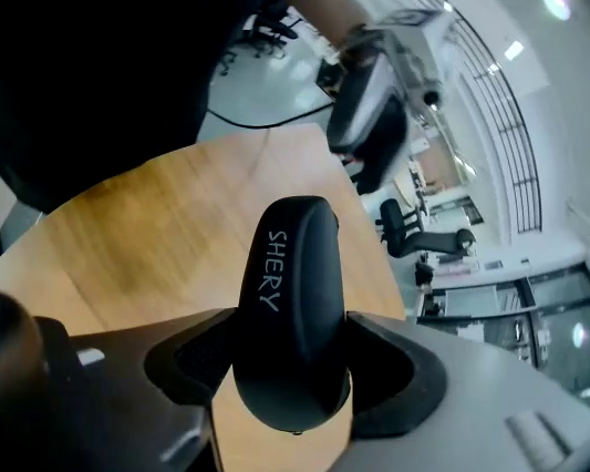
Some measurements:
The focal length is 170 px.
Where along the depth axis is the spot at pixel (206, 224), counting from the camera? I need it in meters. 0.257
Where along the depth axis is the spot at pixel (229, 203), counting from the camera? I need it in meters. 0.292
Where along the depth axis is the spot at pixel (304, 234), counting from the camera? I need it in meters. 0.105
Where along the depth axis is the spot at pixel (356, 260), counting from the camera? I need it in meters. 0.549
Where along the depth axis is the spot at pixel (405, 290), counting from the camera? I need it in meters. 2.825
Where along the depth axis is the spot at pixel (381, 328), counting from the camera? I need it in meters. 0.075
